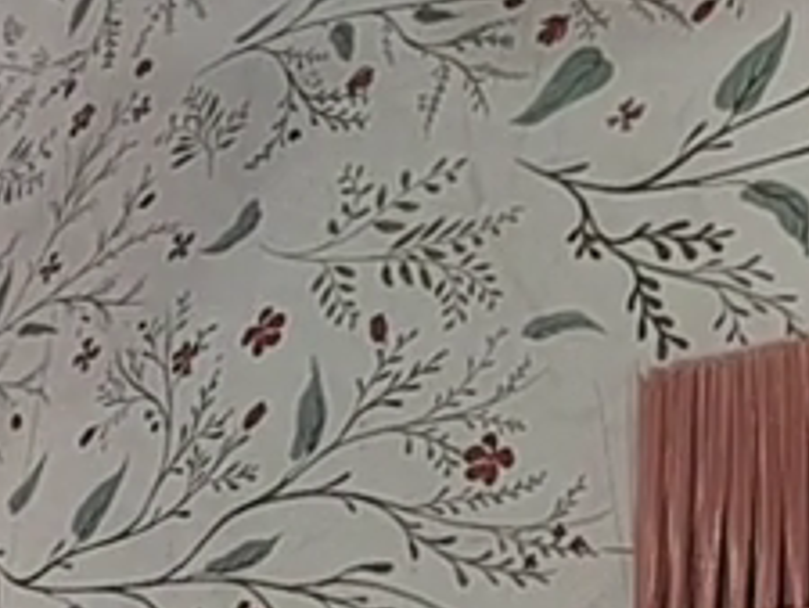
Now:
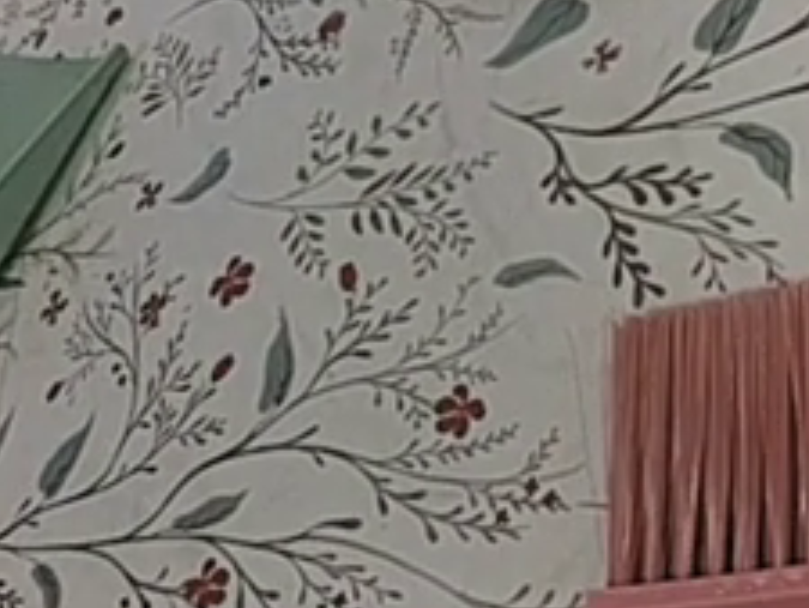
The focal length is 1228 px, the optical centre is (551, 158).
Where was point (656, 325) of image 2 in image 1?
[679, 377]
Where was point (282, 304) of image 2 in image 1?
[313, 353]
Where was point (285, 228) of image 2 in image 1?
[316, 279]
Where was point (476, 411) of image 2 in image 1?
[505, 460]
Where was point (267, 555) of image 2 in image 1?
[300, 598]
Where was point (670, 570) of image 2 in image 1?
out of view
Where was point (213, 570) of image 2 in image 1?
out of view
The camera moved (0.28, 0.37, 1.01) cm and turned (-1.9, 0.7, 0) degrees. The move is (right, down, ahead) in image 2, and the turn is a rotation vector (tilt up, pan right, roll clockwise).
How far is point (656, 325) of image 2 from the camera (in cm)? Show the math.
Same point in image 1: (679, 377)
Lens distortion: small
Without the rotation = (679, 377) rotated by (1.9, -0.7, 0) degrees = (663, 335)
Shift in y = 335 - 325 = 10 px
Pixels from centre = 335 - 158 = 177 px
Depth = (focal length * move down - pixels from centre * move ahead) / shift = (1228 * 0.37 - 177 * 1.01) / 10 = (454.36 - 178.77) / 10 = 275.59 / 10 = 27.6 cm
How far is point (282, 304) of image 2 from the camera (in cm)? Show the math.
Same point in image 1: (313, 353)
Lens distortion: small
Without the rotation = (313, 353) rotated by (1.9, -0.7, 0) degrees = (299, 312)
Shift in x = 299 - 282 = 17 px
Pixels from centre = 299 - 551 = -252 px
Depth = (focal length * move right - pixels from centre * move ahead) / shift = (1228 * 0.28 - (-252) * 1.01) / 17 = (343.84 - (-254.52)) / 17 = 598.36 / 17 = 35.2 cm
